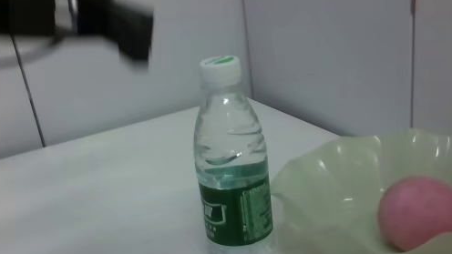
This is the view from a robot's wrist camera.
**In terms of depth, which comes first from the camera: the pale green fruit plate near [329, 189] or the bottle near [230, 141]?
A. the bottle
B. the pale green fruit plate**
A

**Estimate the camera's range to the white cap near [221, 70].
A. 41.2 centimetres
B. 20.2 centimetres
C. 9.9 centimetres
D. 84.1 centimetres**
A

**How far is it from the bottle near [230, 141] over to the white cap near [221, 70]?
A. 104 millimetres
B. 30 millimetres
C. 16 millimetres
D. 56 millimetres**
D

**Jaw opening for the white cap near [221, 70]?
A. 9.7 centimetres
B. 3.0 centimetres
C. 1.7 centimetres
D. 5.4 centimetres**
B

